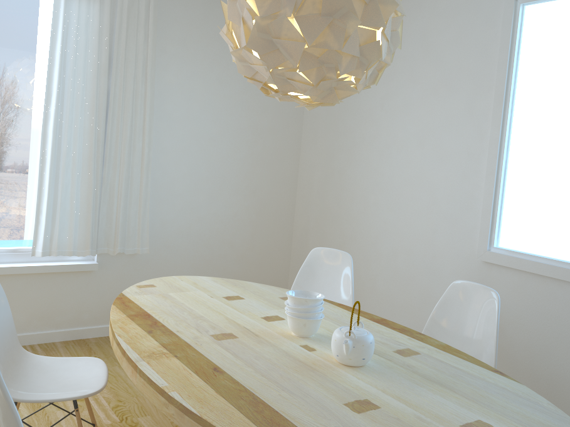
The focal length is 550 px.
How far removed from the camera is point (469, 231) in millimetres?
3416

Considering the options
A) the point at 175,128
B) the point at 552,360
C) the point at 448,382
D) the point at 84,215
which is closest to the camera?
the point at 448,382

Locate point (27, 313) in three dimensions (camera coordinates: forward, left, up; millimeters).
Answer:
(3695, 1708, -668)

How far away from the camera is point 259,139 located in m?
4.55

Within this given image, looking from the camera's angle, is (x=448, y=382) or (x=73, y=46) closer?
(x=448, y=382)

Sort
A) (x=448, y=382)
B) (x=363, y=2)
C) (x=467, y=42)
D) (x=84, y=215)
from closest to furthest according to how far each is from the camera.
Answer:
(x=363, y=2) → (x=448, y=382) → (x=467, y=42) → (x=84, y=215)

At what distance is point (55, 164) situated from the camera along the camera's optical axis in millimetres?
3602

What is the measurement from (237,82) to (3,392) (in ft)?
11.2

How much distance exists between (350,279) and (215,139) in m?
1.77

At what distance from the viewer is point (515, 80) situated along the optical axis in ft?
10.4

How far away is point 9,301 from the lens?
3615mm

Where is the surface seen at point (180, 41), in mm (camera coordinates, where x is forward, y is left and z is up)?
(4030, 775, 1274)

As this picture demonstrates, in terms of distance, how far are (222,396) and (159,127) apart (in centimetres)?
282

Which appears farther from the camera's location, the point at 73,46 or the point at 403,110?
the point at 403,110

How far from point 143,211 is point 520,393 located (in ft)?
9.35

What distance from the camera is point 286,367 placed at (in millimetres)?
1834

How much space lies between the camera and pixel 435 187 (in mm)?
3627

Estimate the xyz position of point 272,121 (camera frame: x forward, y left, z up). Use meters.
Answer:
(4.60, 0.10, 0.77)

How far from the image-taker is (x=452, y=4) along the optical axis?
3.52 metres

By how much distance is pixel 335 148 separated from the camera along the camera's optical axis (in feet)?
14.6

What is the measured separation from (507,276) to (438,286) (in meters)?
0.50

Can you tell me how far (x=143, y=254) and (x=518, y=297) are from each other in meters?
2.54
